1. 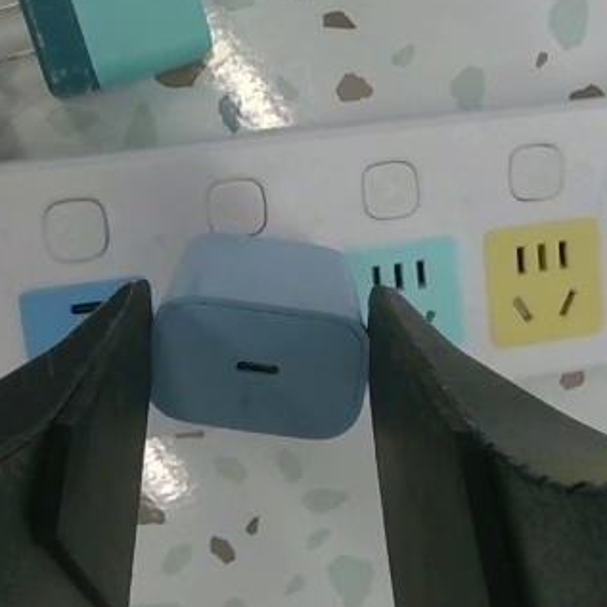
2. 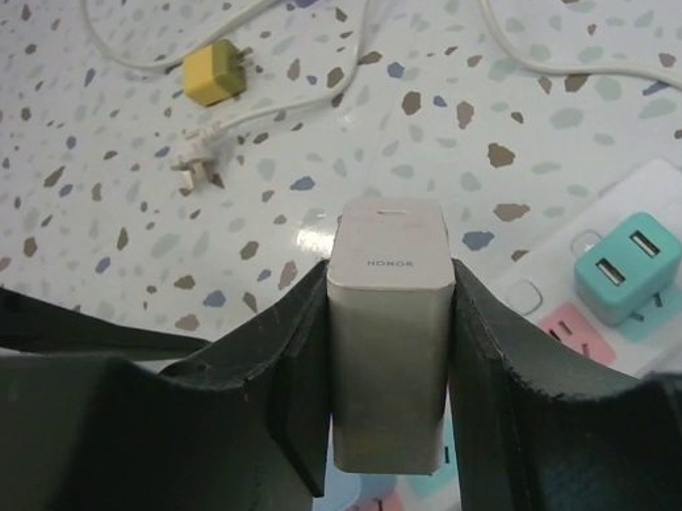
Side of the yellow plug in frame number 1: right.
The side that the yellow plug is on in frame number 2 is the left.
